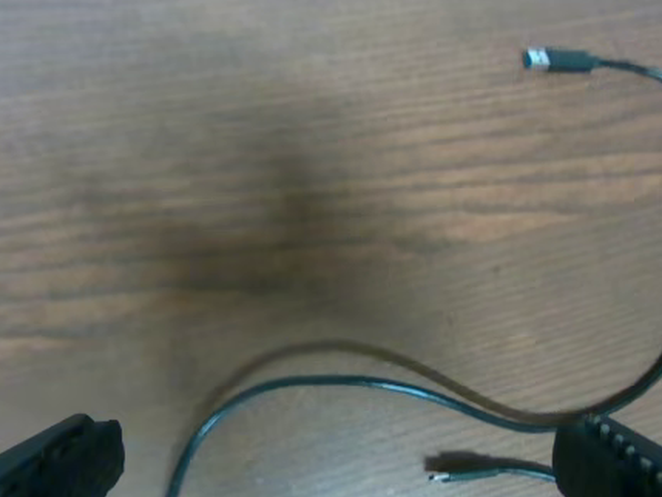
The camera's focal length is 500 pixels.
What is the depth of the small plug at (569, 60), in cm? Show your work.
Actual span ≈ 4.7 cm
Opposite edges: (523, 60), (597, 60)
Apparent span = 597 − 523 = 74 px
Distance = focal length × actual span / apparent span = 500 × 4.7 / 74 = 31.8 cm
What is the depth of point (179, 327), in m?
0.239
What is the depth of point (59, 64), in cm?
27.5
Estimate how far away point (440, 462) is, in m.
0.232
